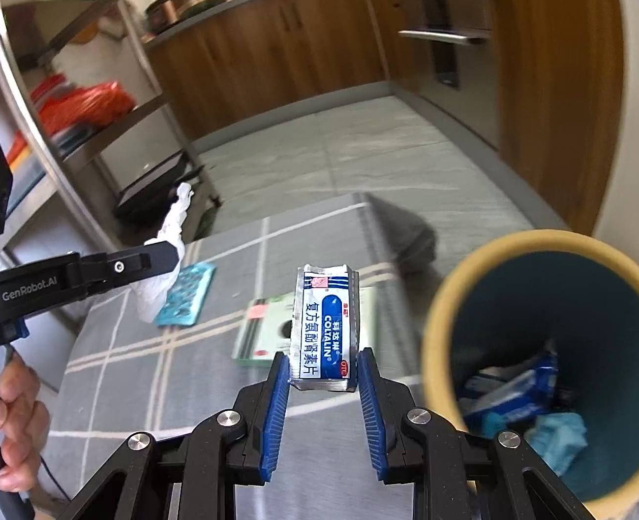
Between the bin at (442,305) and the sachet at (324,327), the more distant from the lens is the bin.
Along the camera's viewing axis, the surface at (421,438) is 65 millimeters out.
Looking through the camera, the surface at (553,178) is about 435 millimeters away.
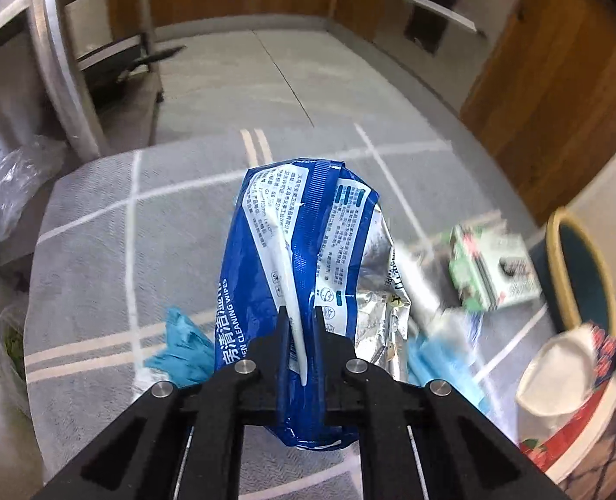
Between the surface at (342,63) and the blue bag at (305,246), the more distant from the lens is the surface at (342,63).
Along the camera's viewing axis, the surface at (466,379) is 142 millimeters out.
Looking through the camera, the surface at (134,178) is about 205 millimeters away.
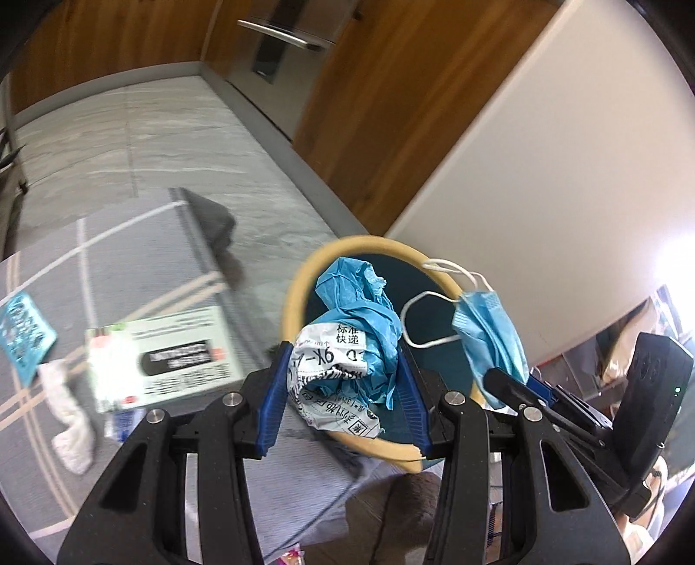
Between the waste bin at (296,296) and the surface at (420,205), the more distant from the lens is the surface at (420,205).
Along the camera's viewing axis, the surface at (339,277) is 120 millimeters out.
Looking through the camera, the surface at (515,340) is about 165 millimeters away.
